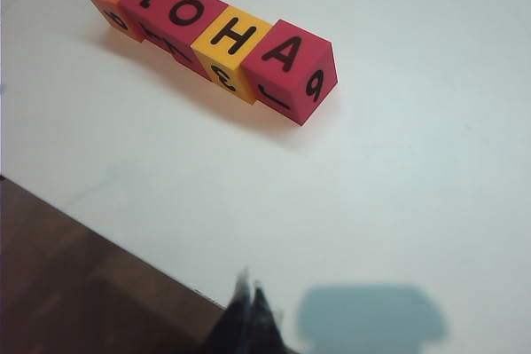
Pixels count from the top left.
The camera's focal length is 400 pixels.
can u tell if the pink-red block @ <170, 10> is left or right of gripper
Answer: left
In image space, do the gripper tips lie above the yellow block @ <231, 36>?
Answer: no
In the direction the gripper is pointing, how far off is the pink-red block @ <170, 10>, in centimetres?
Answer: 29 cm
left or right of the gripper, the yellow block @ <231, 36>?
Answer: left
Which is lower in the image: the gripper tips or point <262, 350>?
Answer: point <262, 350>
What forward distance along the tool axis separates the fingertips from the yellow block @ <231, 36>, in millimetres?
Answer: 252 mm
